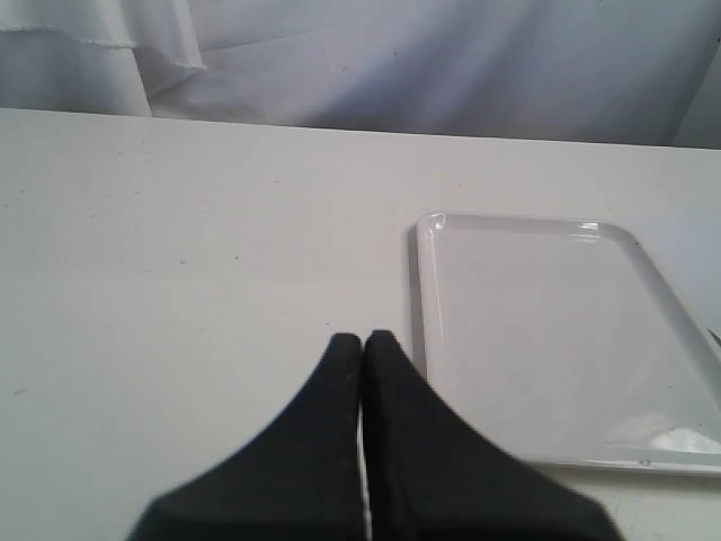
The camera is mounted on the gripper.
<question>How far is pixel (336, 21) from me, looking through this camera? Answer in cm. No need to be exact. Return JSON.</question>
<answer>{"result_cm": 78}</answer>
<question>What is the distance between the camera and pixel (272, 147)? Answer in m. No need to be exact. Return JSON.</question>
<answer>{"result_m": 0.64}</answer>
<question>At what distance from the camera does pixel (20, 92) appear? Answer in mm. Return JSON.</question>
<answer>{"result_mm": 792}</answer>
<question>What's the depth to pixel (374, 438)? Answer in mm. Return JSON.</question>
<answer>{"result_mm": 92}</answer>
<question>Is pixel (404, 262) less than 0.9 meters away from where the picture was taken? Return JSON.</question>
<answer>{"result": true}</answer>
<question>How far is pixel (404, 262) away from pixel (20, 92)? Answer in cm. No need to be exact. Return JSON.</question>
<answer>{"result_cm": 66}</answer>
